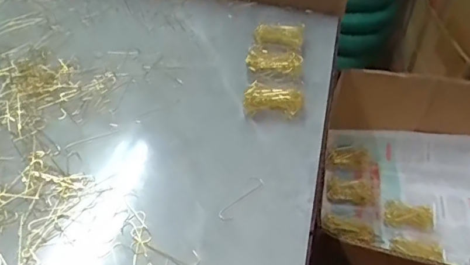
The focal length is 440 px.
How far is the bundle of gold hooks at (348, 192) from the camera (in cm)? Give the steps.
Endpoints: (327, 189), (376, 193)
Physical size ≈ 8.1 cm
Size in pixels = √((376 − 327)² + (193 − 189)²) = 49 px
Distance = focal length × physical size / size in pixels = 440 × 8.1 / 49 = 72.7 cm
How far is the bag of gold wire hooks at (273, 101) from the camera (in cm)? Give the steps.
Endpoints: (243, 98), (303, 101)
Physical size ≈ 7.2 cm
Size in pixels = √((303 − 243)² + (101 − 98)²) = 60 px
Distance = focal length × physical size / size in pixels = 440 × 7.2 / 60 = 52.8 cm
